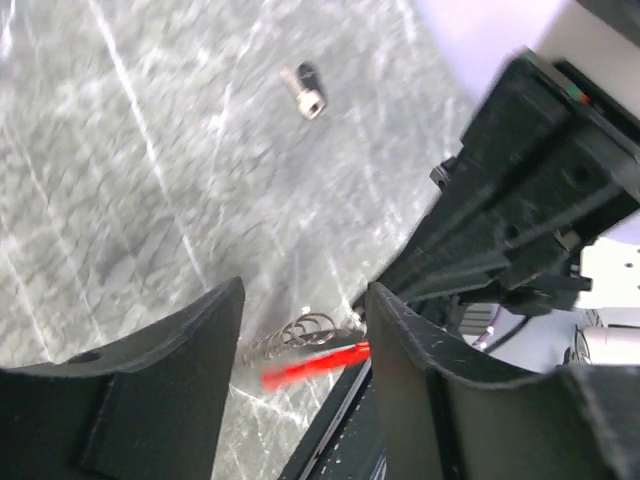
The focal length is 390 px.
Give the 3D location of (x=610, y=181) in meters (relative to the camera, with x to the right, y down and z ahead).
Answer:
(0.094, -0.020, 0.125)

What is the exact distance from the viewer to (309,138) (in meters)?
0.383

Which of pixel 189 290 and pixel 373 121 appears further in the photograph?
pixel 373 121

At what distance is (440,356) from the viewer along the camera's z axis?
79mm

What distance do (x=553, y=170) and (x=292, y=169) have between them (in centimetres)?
25.5

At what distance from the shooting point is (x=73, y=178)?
0.827 ft

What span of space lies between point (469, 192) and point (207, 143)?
223 millimetres

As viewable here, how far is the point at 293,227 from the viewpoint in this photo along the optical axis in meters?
0.359

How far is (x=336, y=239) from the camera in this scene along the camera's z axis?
1.281 ft

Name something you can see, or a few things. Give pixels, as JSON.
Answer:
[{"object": "keyring", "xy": [320, 363]}]

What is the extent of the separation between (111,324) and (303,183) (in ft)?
0.657

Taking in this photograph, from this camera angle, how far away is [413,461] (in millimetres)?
78

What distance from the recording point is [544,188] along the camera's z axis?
0.463 feet

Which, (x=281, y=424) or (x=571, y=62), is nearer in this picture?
(x=571, y=62)

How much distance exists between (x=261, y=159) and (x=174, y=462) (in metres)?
0.287

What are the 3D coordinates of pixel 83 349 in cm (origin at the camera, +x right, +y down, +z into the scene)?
(-14.9, 6.8, 24.5)

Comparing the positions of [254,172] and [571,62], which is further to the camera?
[254,172]

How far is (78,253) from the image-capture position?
0.250 meters
